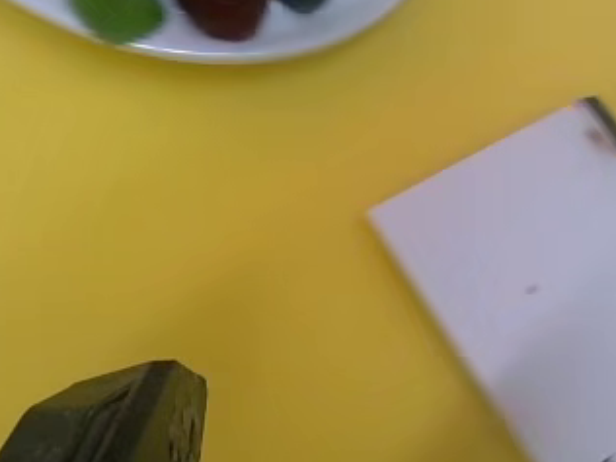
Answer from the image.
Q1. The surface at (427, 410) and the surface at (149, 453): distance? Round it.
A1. 8 cm

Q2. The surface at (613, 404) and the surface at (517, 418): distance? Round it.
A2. 2 cm

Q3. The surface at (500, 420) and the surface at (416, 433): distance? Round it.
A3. 2 cm

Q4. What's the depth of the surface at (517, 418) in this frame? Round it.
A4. 15 cm

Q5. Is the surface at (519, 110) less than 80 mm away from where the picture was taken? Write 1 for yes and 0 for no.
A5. 0

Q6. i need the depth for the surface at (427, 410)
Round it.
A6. 15 cm

